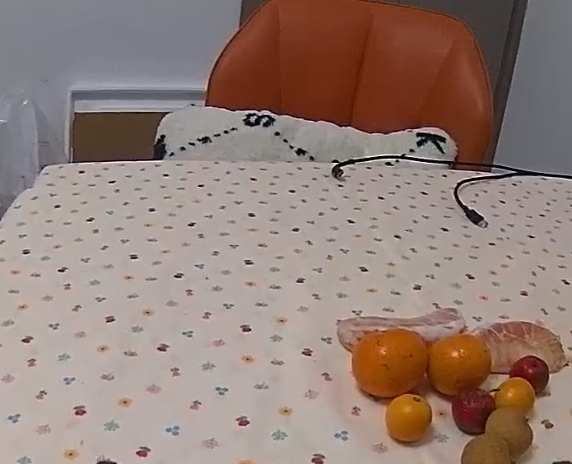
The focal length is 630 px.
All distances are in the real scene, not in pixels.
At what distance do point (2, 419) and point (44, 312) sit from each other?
0.103 m

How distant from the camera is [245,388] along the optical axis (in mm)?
345

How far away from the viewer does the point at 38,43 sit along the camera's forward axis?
168.0 cm

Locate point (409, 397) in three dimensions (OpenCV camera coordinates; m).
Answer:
(0.065, 0.086, 0.317)

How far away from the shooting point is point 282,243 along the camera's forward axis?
0.509 metres

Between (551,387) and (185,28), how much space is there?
1.612 metres

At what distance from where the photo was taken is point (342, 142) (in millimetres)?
972

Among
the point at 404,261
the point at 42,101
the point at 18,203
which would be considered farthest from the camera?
the point at 42,101

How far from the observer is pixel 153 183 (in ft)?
1.986

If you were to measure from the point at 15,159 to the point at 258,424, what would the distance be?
1.448m

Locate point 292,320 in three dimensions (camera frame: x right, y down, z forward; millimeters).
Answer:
(4, 58, 410)

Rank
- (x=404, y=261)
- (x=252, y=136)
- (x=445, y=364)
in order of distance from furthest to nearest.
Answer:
1. (x=252, y=136)
2. (x=404, y=261)
3. (x=445, y=364)

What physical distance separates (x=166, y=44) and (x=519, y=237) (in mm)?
1432

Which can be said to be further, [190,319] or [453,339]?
[190,319]

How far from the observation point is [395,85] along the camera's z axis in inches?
40.99

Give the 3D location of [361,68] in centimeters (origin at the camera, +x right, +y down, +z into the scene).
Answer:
(12.7, -28.8, 106.3)

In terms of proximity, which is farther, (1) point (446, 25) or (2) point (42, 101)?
(2) point (42, 101)

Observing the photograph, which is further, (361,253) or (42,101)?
(42,101)

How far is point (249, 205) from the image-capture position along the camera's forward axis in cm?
57.4

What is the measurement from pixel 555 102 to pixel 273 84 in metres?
1.027

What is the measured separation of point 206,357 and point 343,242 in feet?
0.625

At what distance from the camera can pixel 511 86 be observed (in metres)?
1.923

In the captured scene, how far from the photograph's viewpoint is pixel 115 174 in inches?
24.53
